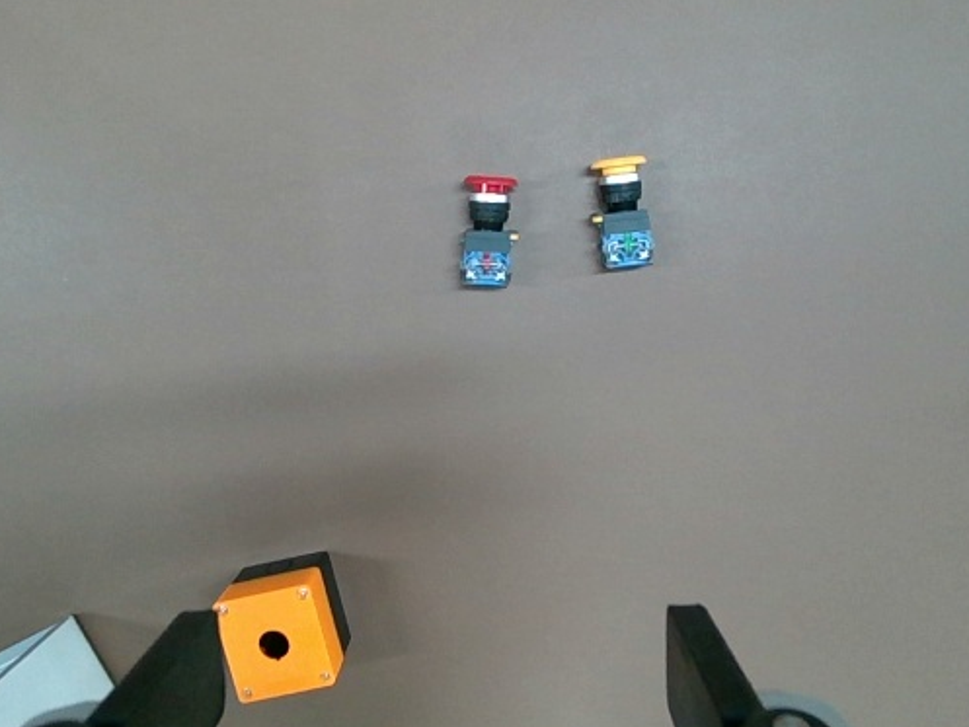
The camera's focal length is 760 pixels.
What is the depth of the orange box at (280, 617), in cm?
53.4
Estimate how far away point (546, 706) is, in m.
0.602
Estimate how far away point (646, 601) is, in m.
0.589
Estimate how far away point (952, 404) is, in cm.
56.6
